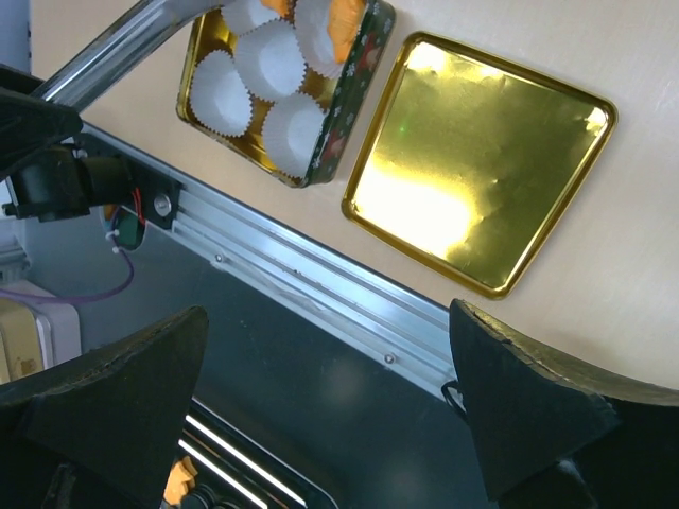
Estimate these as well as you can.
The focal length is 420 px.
[request] Set the gripper width for the gold tin lid located at (482, 145): how wide is it?
A: 7.0 inches B: 4.6 inches
[reply] A
[request] Tell me the distance from the viewpoint to the gold tin lid located at (482, 145).
A: 13.5 inches B: 7.3 inches
[reply] A
